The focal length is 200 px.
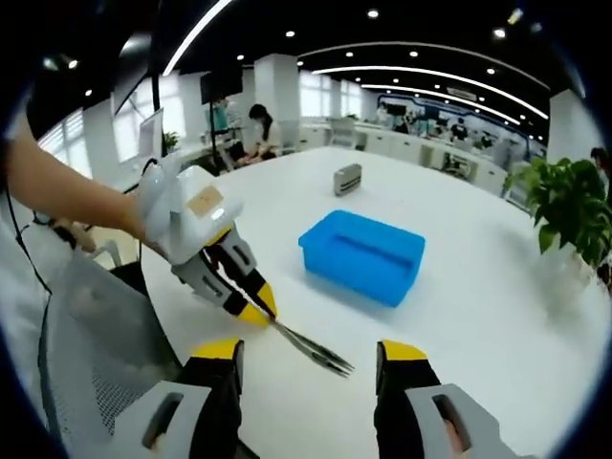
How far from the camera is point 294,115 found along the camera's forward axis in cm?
384.4

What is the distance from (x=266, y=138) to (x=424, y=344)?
7.536 feet

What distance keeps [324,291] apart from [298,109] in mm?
4719

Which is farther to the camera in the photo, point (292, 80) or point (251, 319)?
point (292, 80)

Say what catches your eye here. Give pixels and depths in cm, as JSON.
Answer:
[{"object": "tweezers", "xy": [311, 349], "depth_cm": 20.9}, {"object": "container", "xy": [362, 252], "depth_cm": 34.1}]

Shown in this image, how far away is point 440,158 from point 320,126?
252.5cm

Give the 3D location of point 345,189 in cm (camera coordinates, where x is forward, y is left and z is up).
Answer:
(53.2, -10.2, 14.8)

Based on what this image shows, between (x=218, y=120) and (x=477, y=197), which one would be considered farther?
(x=218, y=120)

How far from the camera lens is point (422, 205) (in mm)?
502

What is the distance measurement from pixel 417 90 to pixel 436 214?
222.33 inches

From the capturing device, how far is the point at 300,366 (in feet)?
0.631

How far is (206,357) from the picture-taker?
7.6 centimetres

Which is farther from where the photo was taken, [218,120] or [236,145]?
[236,145]

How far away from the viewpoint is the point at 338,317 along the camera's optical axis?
24.4cm

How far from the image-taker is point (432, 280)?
28.3 centimetres

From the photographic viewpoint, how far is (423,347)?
0.642ft

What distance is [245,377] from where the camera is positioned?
179mm

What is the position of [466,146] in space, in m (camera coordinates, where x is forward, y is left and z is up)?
(2.678, -3.046, 1.879)
